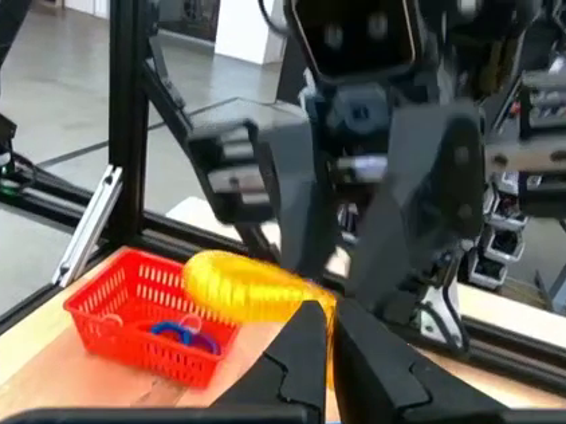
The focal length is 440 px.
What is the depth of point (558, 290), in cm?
237.3
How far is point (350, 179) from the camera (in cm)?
19.5
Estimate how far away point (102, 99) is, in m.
3.775
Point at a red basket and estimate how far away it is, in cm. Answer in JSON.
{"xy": [133, 297], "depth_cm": 48.3}
